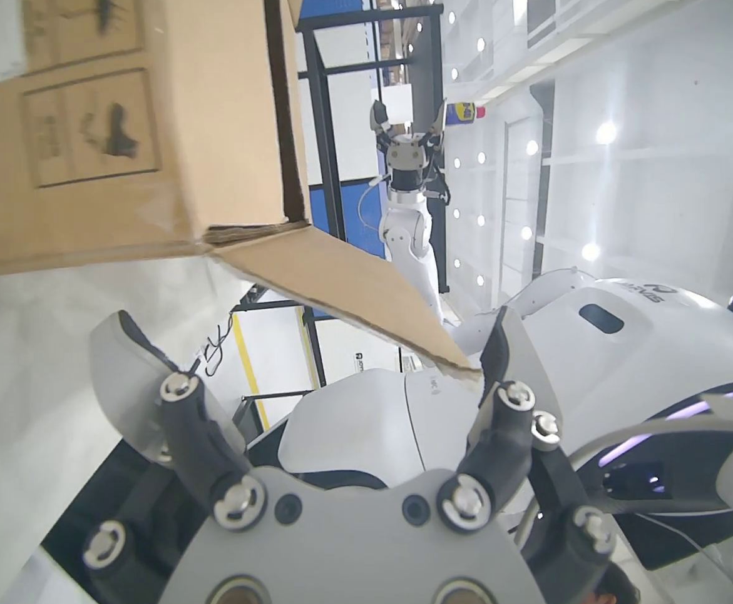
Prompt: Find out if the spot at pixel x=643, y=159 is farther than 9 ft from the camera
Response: Yes.

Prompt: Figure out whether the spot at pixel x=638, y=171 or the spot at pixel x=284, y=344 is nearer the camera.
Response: The spot at pixel x=284, y=344.

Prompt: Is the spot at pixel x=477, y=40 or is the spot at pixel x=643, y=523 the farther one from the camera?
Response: The spot at pixel x=477, y=40.

